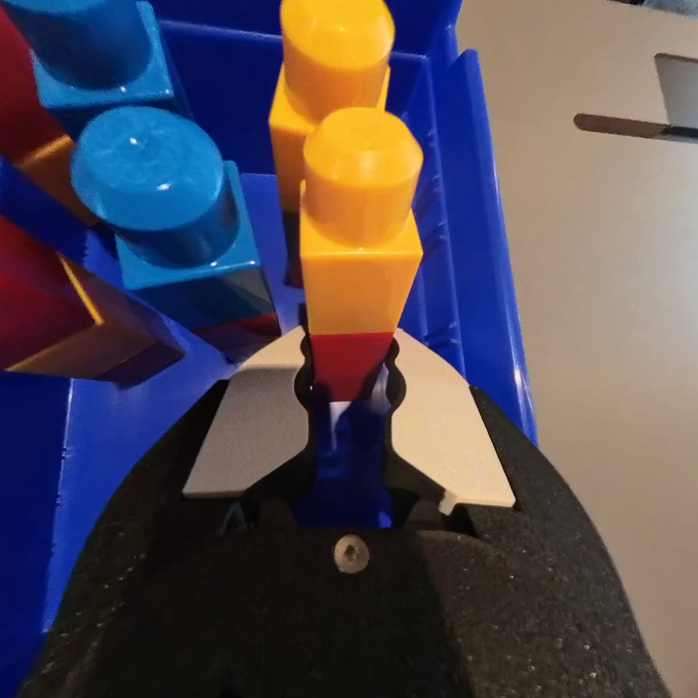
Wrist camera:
Operator: Which one is closer to the lens, point (72, 335) or point (272, 461), in this image?
Robot: point (272, 461)
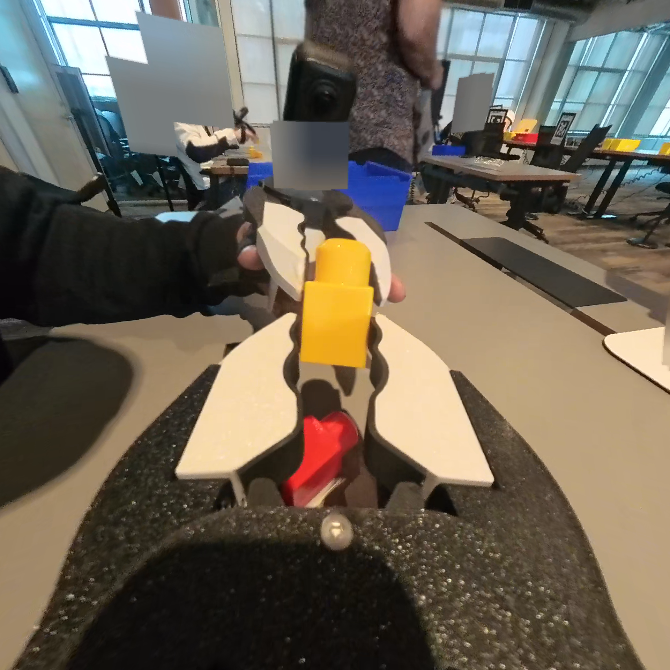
Operator: Which one is closer to the lens, point (586, 296) or point (95, 437), in this image?
Robot: point (95, 437)
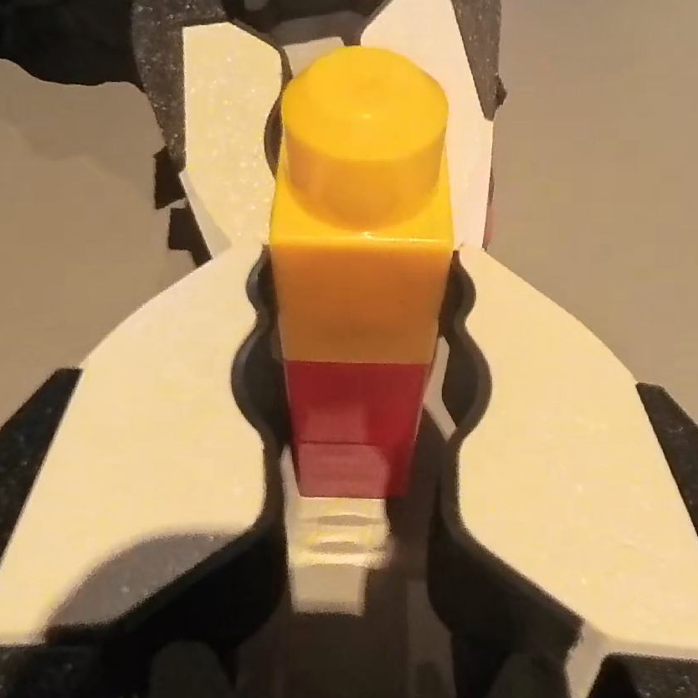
Operator: Which one is closer to the lens, point (276, 141) or point (613, 84), in this image?
Robot: point (276, 141)
